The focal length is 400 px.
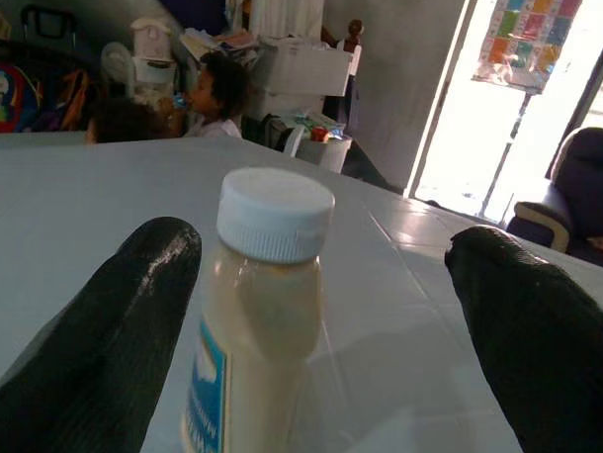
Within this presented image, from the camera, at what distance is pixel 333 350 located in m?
0.272

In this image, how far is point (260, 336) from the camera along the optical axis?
0.133 meters

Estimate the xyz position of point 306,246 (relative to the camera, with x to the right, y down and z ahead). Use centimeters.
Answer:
(0.2, 0.6, 12.7)

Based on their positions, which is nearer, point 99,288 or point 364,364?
point 99,288

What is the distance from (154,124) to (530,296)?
1020 millimetres

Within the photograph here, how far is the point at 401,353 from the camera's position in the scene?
0.284 metres

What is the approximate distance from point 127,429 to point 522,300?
0.073 meters

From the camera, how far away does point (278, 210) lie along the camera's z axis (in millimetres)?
119

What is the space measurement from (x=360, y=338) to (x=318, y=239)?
0.181 metres

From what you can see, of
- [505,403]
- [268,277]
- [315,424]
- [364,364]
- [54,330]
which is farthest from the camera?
[364,364]

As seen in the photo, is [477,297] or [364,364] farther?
[364,364]

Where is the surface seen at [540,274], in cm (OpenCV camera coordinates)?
(4.5, 0.9, 7.5)

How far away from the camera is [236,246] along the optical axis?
12.7 centimetres

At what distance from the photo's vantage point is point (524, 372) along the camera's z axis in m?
0.074

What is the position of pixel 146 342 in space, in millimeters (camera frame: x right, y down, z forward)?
(-27, 20, 69)

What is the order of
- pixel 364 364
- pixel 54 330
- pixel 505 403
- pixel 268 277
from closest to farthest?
1. pixel 54 330
2. pixel 505 403
3. pixel 268 277
4. pixel 364 364

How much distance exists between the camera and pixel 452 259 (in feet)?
0.330

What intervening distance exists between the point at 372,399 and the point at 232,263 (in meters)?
0.154

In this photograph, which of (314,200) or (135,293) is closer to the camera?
(135,293)

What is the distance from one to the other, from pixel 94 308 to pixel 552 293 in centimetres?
7.7

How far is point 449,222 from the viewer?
589 millimetres

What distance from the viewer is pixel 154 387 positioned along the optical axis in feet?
0.248

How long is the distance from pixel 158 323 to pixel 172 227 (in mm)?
25
